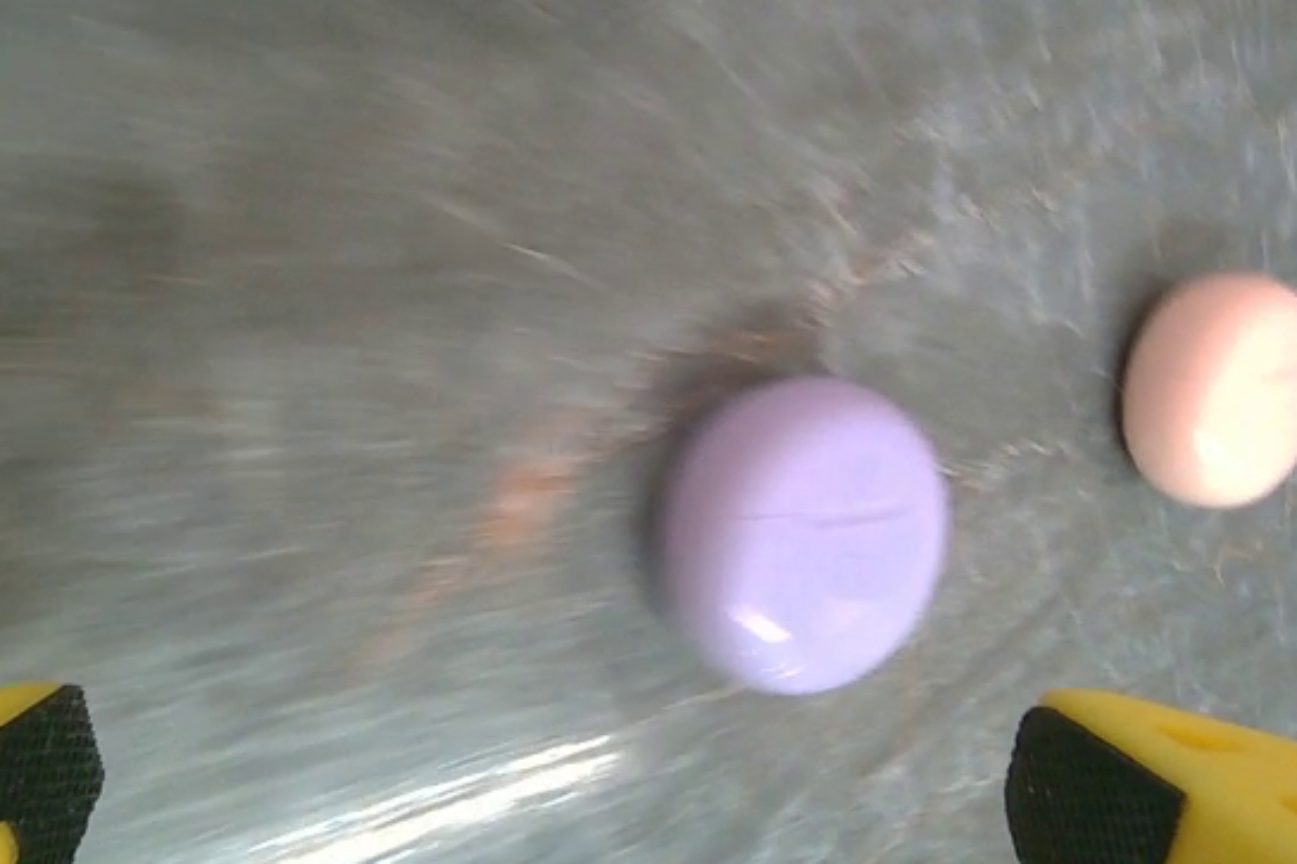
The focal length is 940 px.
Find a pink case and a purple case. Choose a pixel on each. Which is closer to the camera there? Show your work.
Pink case: pixel (1219, 391), depth ≈ 18.3 cm
Purple case: pixel (803, 534), depth ≈ 13.5 cm
Comparison: 13.5 < 18.3
Closer: purple case
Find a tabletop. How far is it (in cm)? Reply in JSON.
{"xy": [270, 170], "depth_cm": 11.4}
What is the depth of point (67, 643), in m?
0.110
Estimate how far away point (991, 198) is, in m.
0.173
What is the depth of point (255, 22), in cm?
11.1
